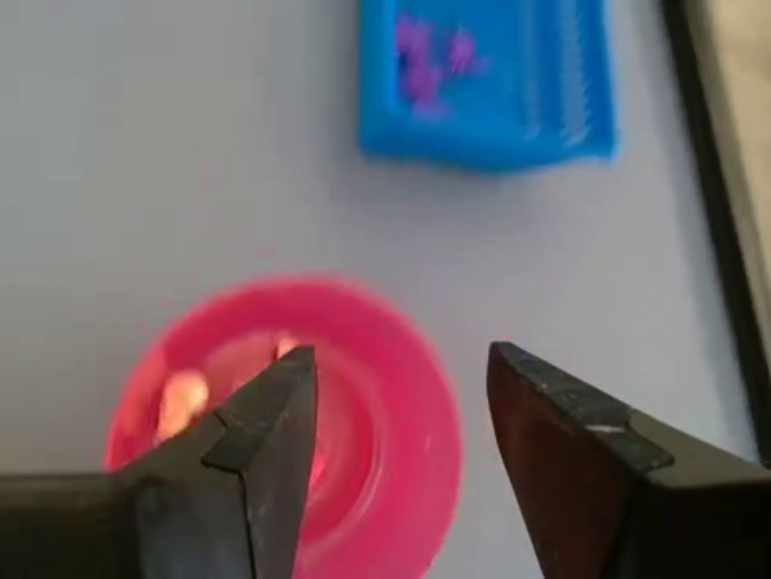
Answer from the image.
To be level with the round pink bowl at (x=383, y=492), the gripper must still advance 3.0 inches.
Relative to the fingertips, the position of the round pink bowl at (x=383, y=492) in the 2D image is lower.
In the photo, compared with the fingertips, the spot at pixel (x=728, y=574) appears lower.
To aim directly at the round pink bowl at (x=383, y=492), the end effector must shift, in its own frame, down.
